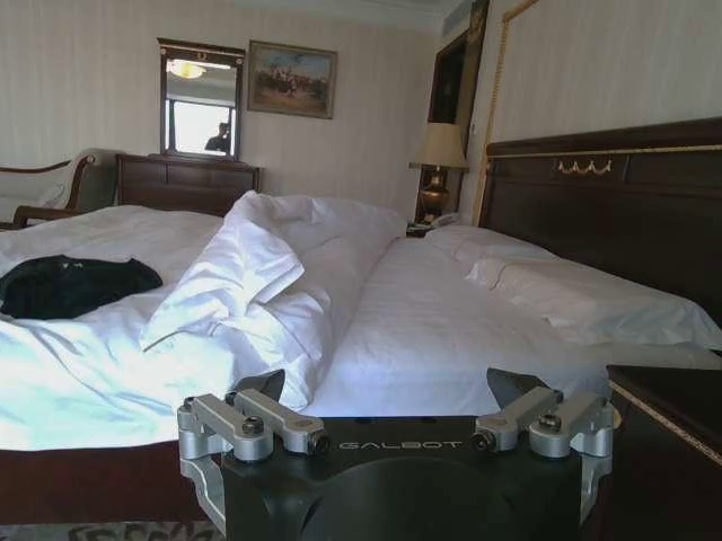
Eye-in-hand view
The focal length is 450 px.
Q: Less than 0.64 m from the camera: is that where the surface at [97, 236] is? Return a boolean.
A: false
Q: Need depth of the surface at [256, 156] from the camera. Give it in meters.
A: 4.17 m
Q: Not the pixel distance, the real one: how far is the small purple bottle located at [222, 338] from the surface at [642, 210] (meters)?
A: I can't find the small purple bottle in this picture.
